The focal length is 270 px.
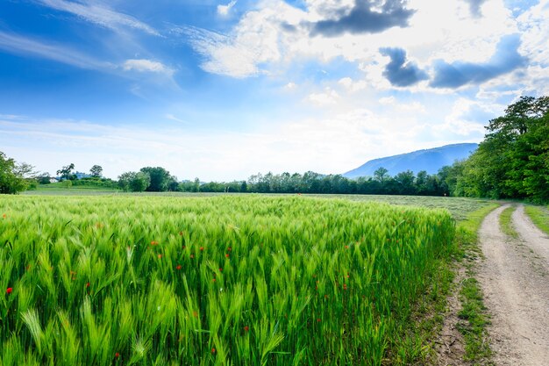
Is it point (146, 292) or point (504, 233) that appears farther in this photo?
point (504, 233)

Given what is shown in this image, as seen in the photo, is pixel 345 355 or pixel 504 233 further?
pixel 504 233

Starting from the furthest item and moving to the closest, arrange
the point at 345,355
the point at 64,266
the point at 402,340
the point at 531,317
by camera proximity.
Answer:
the point at 531,317 → the point at 402,340 → the point at 345,355 → the point at 64,266

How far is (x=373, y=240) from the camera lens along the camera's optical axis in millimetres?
4098

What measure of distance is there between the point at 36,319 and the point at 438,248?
9.28 m

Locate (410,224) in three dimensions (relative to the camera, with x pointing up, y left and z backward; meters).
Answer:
(-1.11, -3.66, -7.14)

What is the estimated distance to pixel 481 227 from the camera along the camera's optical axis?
15570 millimetres

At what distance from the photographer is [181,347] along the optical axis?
5.17ft

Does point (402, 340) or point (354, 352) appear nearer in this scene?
point (354, 352)

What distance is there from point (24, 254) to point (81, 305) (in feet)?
4.75

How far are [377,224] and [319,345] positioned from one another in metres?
3.72

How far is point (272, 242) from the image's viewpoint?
11.9 ft

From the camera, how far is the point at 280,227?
4277 mm

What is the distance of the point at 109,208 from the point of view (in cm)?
882

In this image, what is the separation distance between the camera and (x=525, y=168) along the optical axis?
4144 cm

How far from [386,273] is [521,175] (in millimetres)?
55388

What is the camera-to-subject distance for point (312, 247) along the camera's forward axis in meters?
3.46

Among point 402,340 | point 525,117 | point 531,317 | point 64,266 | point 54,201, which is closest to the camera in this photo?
point 64,266

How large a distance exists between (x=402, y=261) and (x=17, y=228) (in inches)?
214

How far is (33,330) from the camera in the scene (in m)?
1.31

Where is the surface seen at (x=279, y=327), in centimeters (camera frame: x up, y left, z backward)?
(-103, -3, -190)

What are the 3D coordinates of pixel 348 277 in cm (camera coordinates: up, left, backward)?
(-110, -86, -310)

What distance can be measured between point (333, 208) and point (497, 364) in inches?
278
